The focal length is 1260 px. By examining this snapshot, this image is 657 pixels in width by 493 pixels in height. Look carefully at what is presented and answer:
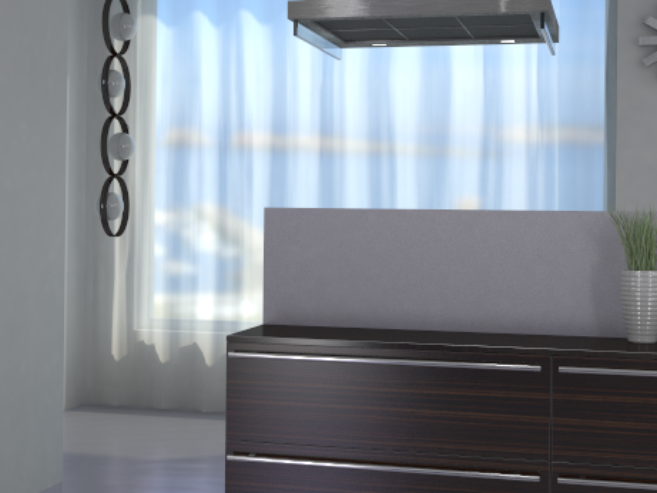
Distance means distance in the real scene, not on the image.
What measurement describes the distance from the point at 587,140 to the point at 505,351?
352 cm

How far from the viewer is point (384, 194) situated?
7724 millimetres

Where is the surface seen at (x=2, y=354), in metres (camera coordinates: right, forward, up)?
(-1.38, 5.30, -0.46)

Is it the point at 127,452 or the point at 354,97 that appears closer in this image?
the point at 127,452

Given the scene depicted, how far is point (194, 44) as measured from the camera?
799 centimetres

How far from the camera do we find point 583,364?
412 cm

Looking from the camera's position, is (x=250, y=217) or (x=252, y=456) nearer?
(x=252, y=456)

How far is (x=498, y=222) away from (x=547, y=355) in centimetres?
66

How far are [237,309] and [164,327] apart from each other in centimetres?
48

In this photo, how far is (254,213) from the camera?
7905 mm

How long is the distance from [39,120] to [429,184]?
110 inches

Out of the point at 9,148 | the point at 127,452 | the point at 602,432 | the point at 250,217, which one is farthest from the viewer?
the point at 250,217

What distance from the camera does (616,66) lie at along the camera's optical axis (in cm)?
757

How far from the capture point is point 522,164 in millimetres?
7497

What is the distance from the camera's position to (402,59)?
302 inches

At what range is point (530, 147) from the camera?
748cm

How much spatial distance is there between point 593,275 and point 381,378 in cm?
89

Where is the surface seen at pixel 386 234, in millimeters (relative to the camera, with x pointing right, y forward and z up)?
(216, 4725, 46)

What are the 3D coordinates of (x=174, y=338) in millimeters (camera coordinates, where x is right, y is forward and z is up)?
(-981, 8021, -584)

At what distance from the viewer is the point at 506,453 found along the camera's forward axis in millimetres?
4180

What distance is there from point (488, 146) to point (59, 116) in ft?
9.25

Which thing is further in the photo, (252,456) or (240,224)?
(240,224)

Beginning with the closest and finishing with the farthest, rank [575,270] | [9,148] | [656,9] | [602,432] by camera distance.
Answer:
1. [602,432]
2. [575,270]
3. [9,148]
4. [656,9]
